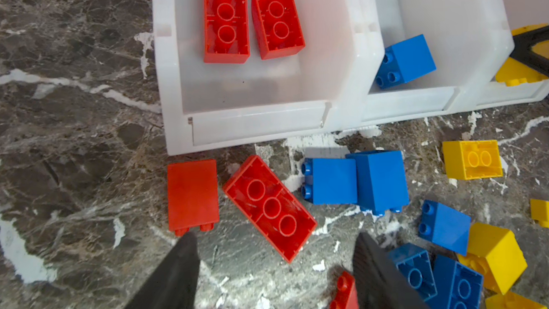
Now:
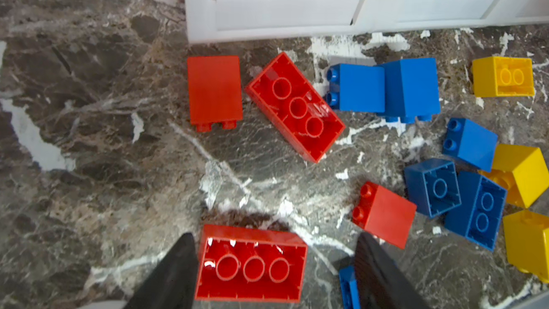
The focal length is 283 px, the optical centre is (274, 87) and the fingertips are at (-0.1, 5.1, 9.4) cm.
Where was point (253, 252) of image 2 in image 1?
out of view
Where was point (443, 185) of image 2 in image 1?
[417, 275]
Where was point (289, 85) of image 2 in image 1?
[263, 186]
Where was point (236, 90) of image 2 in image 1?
[213, 193]
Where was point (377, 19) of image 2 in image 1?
[344, 122]
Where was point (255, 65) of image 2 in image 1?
[234, 162]
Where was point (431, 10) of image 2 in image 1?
[395, 107]
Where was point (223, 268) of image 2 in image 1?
out of view
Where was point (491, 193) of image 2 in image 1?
[467, 279]
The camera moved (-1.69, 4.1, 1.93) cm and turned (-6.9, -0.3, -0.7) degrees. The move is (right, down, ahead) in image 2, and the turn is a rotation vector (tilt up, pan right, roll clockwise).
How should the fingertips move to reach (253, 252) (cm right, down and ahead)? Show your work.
Same point in image 1: out of view, so can't triangulate
Estimated depth: about 16.8 cm
Right of the camera: about -1.3 cm
Down from the camera: about 9.1 cm
From the fingertips = (right, down, depth) - fingertips = (-1.3, 9.1, 16.8) - (-0.1, 5.1, 9.4) = (-1.2, 4.0, 7.4) cm
If I closed now, would that point be between the fingertips? no
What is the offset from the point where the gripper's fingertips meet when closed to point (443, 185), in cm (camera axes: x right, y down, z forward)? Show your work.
Same point in image 1: (417, 275)
Lens distortion: small, but non-square pixels can throw off triangulation
Estimated depth: about 21.6 cm
Right of the camera: about 13.0 cm
Down from the camera: about 7.0 cm
From the fingertips = (right, down, depth) - fingertips = (13.0, 7.0, 21.6) - (-0.1, 5.1, 9.4) = (13.1, 1.9, 12.2) cm
If I closed now, would that point be between the fingertips? no
